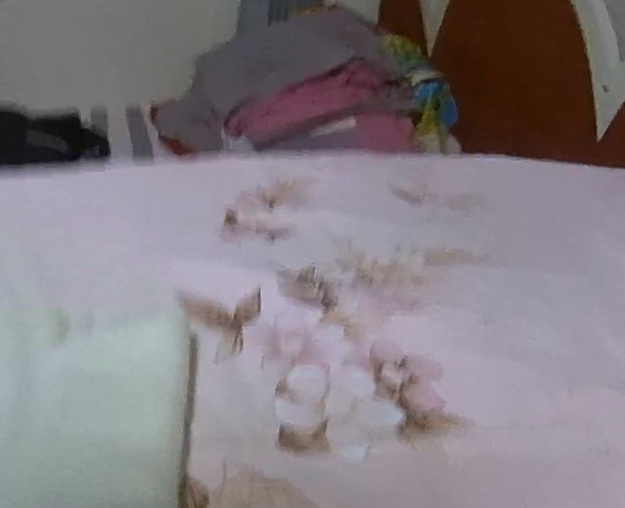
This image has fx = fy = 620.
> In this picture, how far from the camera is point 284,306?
Approximately 0.339 meters.
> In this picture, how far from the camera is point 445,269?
Approximately 0.402 meters.
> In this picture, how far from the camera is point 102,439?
Approximately 0.229 meters.
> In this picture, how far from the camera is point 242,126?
Approximately 1.329 meters.
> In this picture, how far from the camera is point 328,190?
Approximately 0.491 meters.
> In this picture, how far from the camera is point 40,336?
Approximately 0.285 meters.
